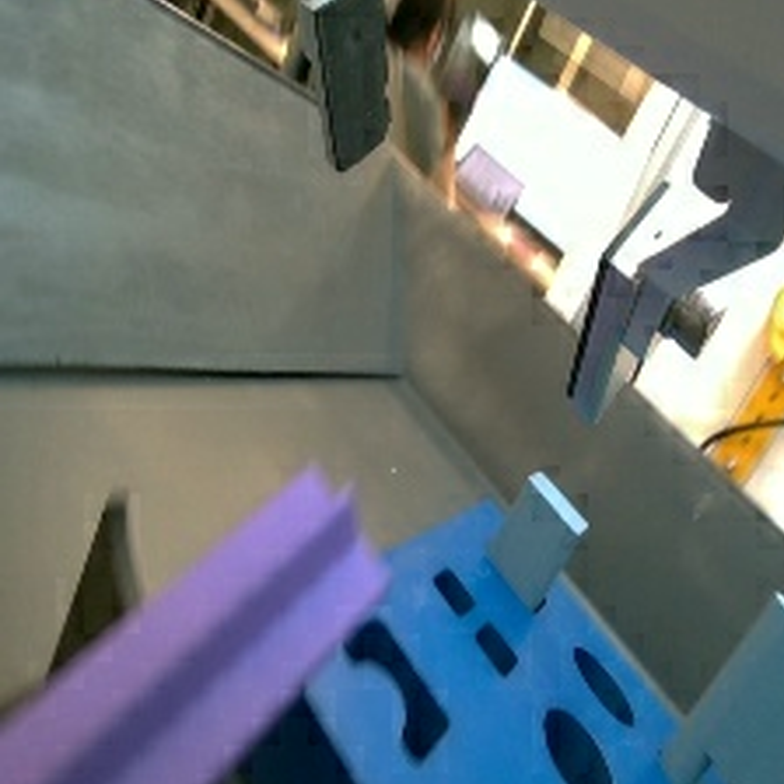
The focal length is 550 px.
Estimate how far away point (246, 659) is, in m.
0.149
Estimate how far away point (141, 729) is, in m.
0.133
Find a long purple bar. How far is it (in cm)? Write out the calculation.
Location: (166, 705)
Endpoints: (141, 610), (258, 734)
Apparent size = √((258 − 141)² + (734 − 610)²) = 170 px
Physical size ≈ 4.4 cm
Distance from the camera = focal length × physical size ÷ apparent size = 550 × 4.4 ÷ 170 = 14.2 cm
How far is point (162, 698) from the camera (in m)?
0.136
